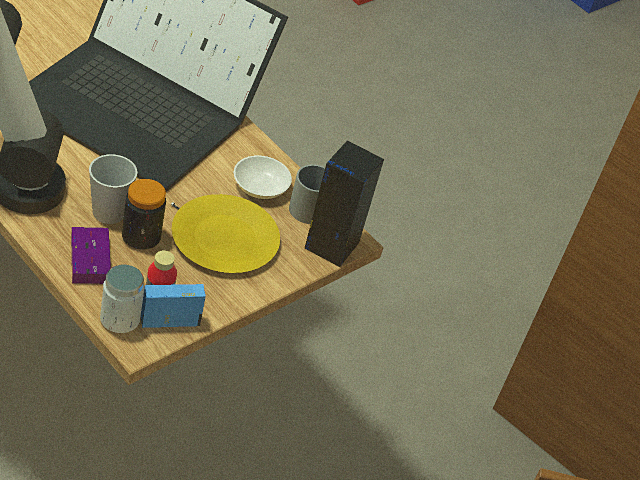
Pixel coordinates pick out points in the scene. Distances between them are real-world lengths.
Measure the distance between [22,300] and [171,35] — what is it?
0.815 metres

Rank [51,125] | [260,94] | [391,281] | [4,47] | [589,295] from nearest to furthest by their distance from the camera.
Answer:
1. [4,47]
2. [51,125]
3. [589,295]
4. [391,281]
5. [260,94]

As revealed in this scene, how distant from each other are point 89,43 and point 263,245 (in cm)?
58.7

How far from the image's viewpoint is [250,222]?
7.425 ft

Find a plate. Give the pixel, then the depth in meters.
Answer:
(225,233), 2.237 meters

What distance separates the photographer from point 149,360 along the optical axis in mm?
2022

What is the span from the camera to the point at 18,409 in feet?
9.010

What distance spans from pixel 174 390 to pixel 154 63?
0.759 metres

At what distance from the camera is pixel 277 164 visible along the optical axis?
2353mm

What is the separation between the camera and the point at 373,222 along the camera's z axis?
3.342m

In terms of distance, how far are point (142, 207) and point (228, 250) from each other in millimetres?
179

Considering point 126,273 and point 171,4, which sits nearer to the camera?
point 126,273

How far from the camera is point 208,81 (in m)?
2.438

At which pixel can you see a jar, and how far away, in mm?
(122, 298), 1989 mm

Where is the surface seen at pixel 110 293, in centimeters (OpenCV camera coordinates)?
(-31.6, 8.1, 199.2)

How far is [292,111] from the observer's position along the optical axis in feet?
11.769

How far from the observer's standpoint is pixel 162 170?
2.304 metres

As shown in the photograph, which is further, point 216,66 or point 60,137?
point 216,66

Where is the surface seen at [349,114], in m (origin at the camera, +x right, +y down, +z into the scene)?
(0.081, -0.344, 3.624)
